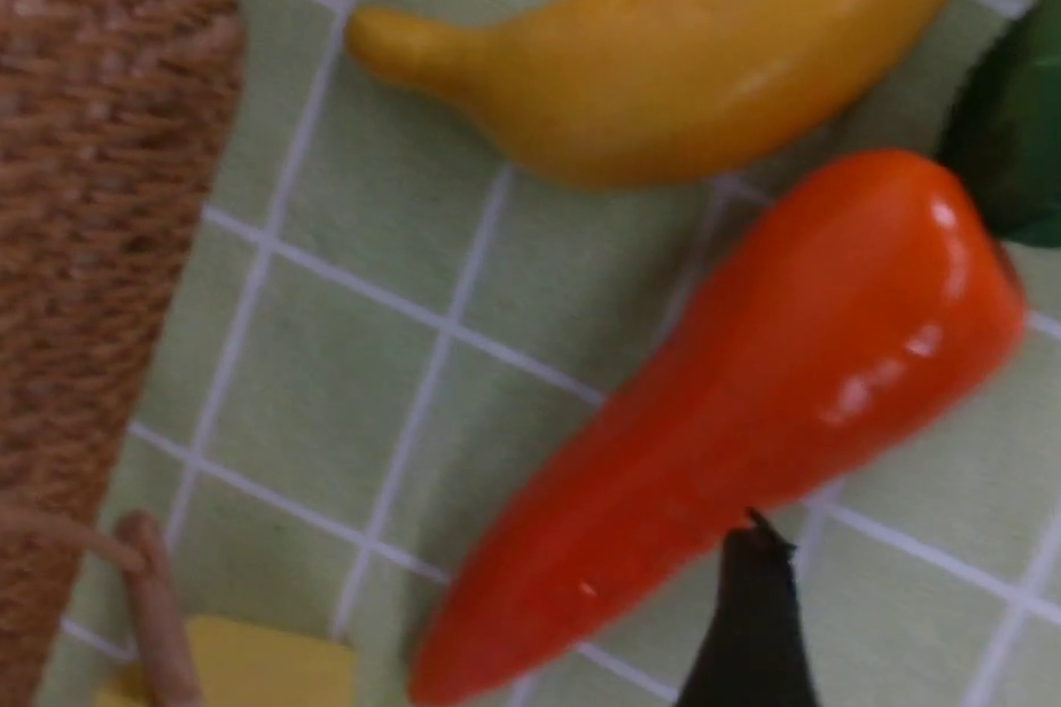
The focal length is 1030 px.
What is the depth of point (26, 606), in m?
0.188
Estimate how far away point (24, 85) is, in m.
0.136
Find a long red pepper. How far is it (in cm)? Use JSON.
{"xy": [759, 399], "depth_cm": 15.1}
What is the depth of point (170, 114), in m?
0.168
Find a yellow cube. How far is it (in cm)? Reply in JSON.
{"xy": [244, 689], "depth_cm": 19.1}
